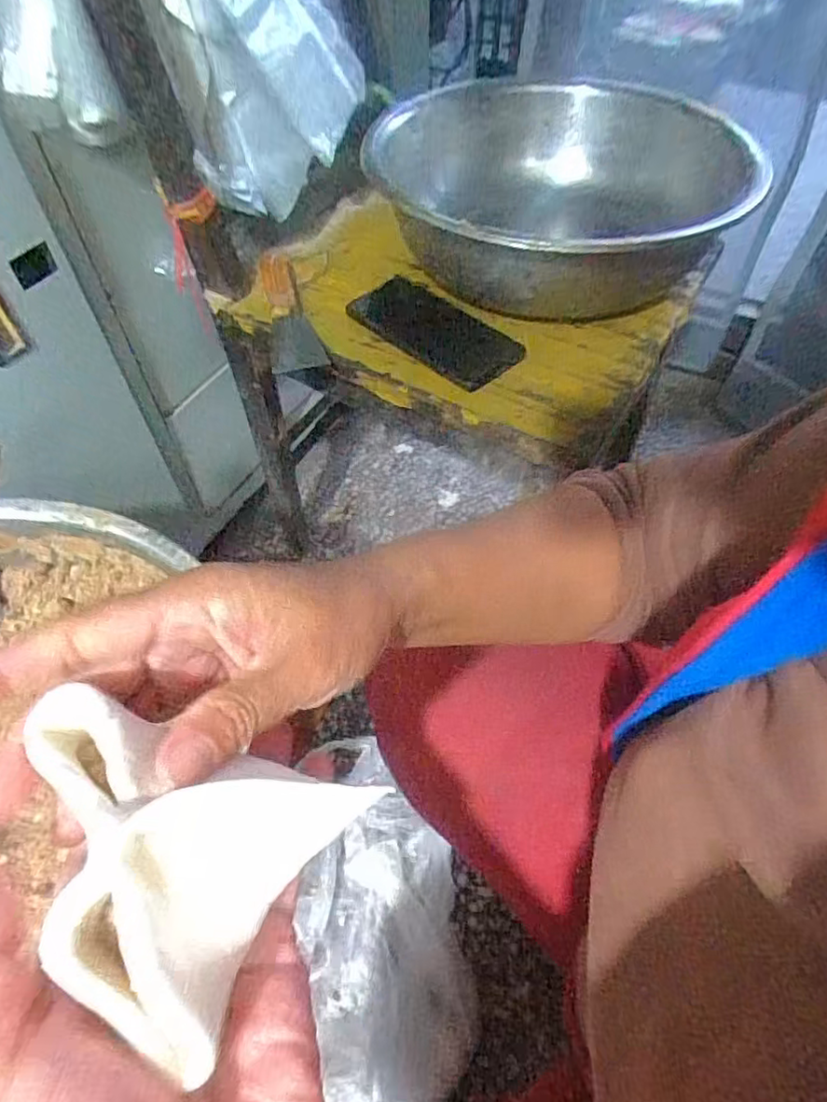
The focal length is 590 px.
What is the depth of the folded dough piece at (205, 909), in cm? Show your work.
Opposite edges: (372, 788), (184, 1090)
Real size ≈ 10.9 cm
Apparent size = √((372 - 184)² + (1090 - 788)²) = 356 px
Depth = focal length × real size / apparent size = 590 × 10.9 / 356 = 18.1 cm
